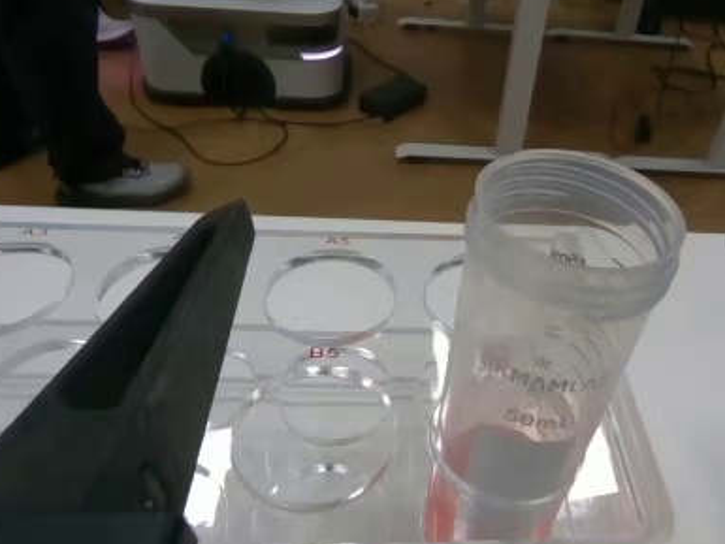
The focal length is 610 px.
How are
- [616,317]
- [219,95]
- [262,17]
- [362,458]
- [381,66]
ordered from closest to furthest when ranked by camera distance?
[616,317]
[362,458]
[262,17]
[219,95]
[381,66]

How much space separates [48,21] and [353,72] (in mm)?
994

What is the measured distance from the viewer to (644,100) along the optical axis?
1.907 meters

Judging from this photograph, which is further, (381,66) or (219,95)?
(381,66)

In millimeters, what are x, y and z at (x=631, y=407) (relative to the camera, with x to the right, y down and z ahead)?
(90, 46, 196)

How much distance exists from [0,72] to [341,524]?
1584 mm

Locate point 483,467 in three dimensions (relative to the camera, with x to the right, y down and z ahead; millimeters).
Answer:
(22, 35, 110)

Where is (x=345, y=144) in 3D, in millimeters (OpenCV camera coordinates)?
(-41, -350, 1672)

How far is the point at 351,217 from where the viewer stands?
1429 mm

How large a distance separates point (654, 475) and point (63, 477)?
0.160 metres

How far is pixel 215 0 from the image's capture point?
1656 mm

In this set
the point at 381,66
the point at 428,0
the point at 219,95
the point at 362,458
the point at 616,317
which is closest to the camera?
the point at 616,317

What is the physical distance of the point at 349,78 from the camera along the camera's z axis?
1.925m

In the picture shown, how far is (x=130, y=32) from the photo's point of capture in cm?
217.7

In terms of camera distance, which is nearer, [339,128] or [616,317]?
[616,317]

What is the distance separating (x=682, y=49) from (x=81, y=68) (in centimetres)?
212.5

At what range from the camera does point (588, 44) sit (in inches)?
88.24

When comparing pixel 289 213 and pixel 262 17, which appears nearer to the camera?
pixel 289 213

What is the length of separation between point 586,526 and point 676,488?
0.107ft

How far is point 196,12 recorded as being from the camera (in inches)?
64.91

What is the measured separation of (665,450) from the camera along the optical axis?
0.183 m

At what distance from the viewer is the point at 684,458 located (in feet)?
0.594

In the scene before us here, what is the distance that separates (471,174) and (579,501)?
144.7 cm
